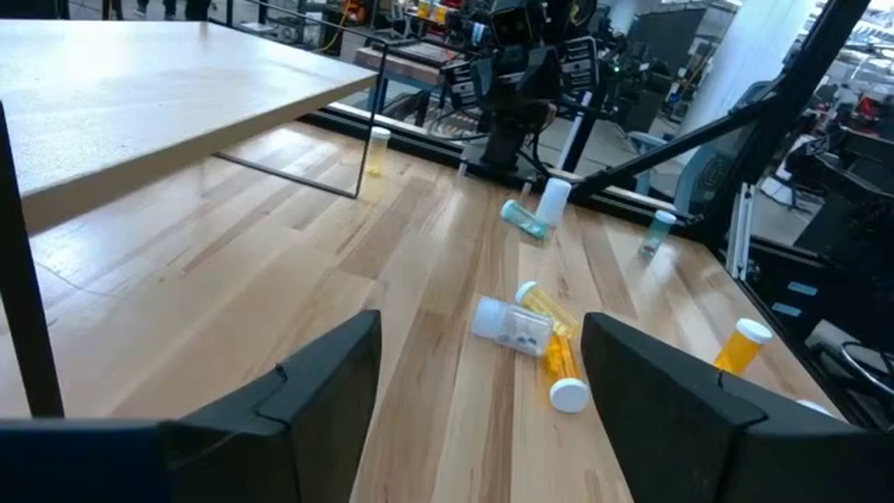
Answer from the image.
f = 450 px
Where does the yellow medicine bottle @ (569, 390) sit, left or right, with respect to the gripper?
Answer: right
Where does the yellow medicine bottle @ (569, 390) lie vertically with respect to the gripper's line of approach, according to the wrist camera? Give it in centimetres. Just the number. Count up as positive.
Answer: -14.4
What is the forward (approach-axis) distance from the jaw tips to the yellow medicine bottle @ (569, 390)? Give it in centimetres. Just the number.
Answer: 17.2
